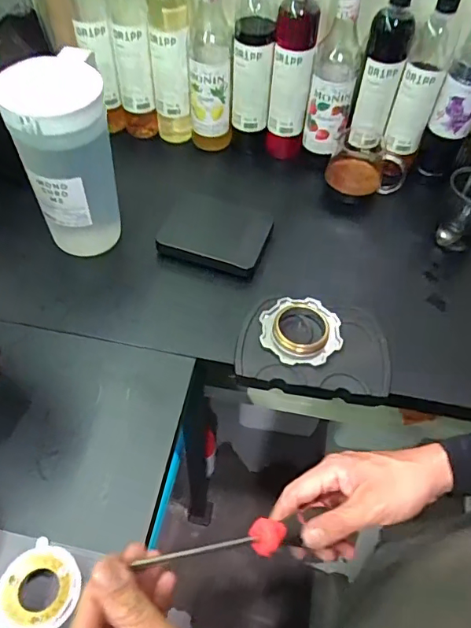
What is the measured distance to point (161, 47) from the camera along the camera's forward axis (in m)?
0.772

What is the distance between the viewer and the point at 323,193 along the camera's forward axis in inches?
36.88

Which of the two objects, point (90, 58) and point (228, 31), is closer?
point (90, 58)

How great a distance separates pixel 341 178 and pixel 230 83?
0.783 feet

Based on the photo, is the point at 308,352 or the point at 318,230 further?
the point at 318,230

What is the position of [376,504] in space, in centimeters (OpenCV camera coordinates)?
(11.4, 15.5, 38.1)

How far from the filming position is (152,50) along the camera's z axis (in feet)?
2.570

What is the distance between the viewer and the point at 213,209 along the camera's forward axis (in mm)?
758

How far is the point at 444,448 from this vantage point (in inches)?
15.86

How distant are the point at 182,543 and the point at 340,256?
1.006m

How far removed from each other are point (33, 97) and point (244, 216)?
1.068 feet

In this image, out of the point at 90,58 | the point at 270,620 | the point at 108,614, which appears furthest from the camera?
the point at 270,620

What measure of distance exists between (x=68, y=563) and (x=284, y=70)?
0.728 meters

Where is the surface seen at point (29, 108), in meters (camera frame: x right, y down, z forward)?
(-0.227, -0.224, 0.553)

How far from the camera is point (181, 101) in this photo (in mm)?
850

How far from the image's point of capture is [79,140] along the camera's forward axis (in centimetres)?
59.3

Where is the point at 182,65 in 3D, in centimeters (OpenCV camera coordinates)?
(-8.2, -38.5, 79.0)

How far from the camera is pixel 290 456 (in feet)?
5.210

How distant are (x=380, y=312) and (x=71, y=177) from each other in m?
0.467

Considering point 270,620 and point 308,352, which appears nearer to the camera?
point 308,352

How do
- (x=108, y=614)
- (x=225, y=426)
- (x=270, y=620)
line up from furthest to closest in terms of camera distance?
(x=225, y=426) > (x=270, y=620) > (x=108, y=614)

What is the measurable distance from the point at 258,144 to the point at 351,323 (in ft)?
1.283

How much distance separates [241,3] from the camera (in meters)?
0.717
